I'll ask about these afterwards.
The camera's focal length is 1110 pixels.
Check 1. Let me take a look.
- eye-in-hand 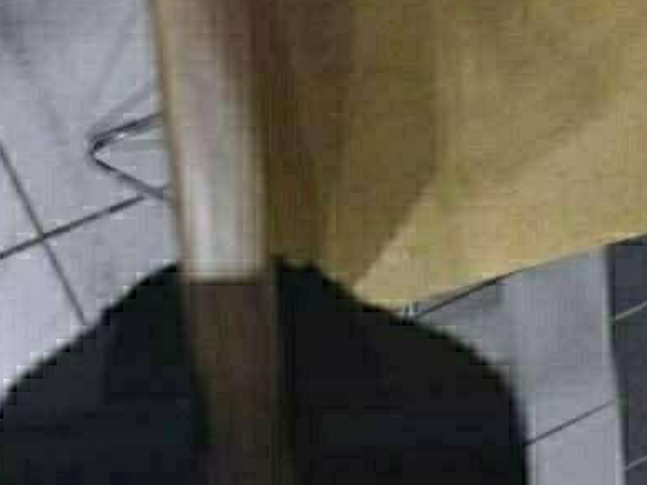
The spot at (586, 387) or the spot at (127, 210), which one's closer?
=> spot at (127, 210)
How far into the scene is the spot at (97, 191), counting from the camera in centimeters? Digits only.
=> 95.5
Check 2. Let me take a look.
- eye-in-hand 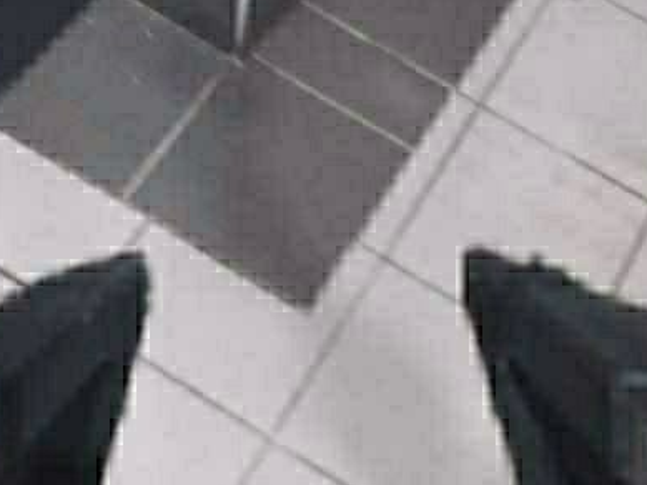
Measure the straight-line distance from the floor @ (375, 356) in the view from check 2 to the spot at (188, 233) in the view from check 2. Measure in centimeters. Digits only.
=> 28.5
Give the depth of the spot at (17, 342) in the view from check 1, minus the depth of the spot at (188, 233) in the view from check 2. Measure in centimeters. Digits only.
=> -38.7
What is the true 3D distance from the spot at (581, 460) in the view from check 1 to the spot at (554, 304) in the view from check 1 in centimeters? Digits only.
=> 23.3
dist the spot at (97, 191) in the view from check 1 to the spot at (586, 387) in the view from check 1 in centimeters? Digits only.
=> 62.8
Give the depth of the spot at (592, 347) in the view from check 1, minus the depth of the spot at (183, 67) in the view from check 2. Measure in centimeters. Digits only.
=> -23.0
